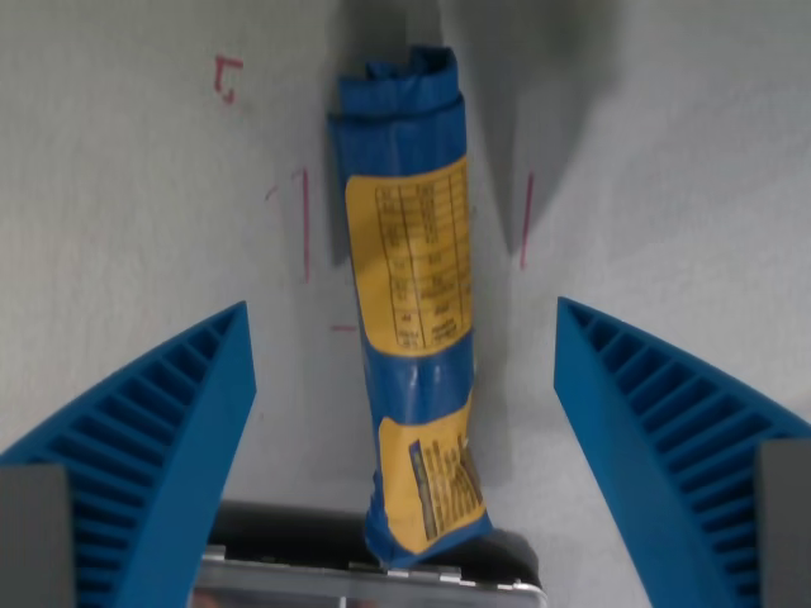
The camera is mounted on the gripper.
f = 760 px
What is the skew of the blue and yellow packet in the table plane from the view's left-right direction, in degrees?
84
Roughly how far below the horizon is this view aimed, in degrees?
66
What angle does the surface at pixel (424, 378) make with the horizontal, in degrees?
4
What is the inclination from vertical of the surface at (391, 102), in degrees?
63
